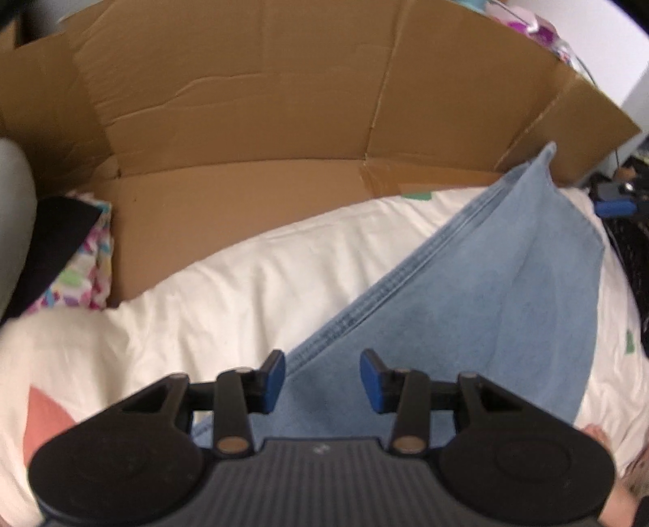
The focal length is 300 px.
Give me the depth of the surface at 153,211. Give it in m. Format: JSON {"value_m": 0.307}
Is the gap between the camera and the surface at 334,124 smaller than 0.1 m? Format: JSON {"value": false}
What's the distance to the surface at 205,326 from the camera position, in m? Format: JSON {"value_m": 0.230}
Pick the farther one: the surface at 247,146 or the surface at 211,248. Format: JSON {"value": "surface at 247,146"}
Guess how far the surface at 481,178 is from the lens. Give it in m. Format: JSON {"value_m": 0.377}
